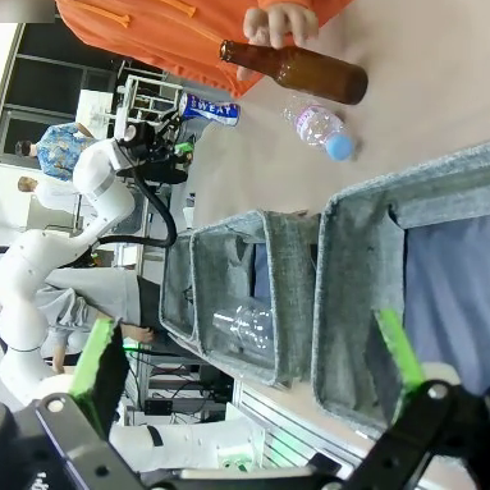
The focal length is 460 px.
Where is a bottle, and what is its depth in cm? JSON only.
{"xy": [303, 71], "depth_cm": 54.1}
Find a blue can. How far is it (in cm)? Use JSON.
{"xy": [224, 113], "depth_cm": 103.3}
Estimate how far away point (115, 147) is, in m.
1.037
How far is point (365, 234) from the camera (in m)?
0.482
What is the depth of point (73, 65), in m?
5.811
